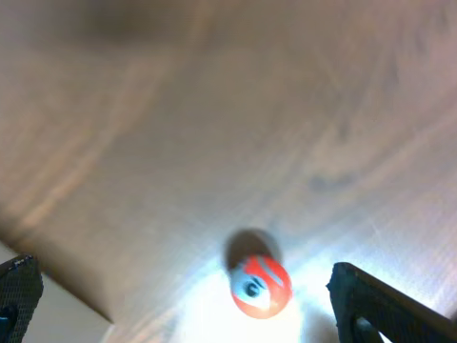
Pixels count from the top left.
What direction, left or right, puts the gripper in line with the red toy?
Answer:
right
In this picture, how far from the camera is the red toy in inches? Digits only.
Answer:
10.8
